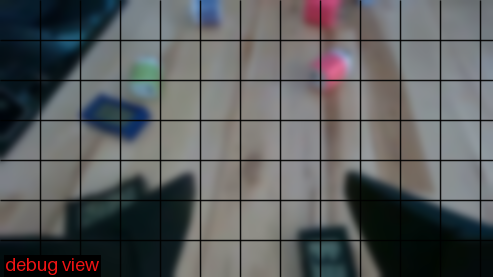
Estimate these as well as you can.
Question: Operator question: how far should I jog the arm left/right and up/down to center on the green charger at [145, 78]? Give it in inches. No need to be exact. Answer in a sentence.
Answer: Lining the jaws up with the green charger at [145, 78] requires a translation of 5 inches left and 1 inch up.

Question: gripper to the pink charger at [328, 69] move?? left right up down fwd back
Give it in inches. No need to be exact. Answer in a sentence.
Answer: The hand-frame displacement from the fingertips to the pink charger at [328, 69] is 3 inches right, 1 inch up and 7 inches forward.

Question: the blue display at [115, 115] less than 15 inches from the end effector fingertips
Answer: yes

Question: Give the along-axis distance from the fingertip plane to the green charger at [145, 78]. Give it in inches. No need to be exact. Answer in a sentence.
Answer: Measured along the approach axis, the fingertips are short of the green charger at [145, 78] by 7 inches.

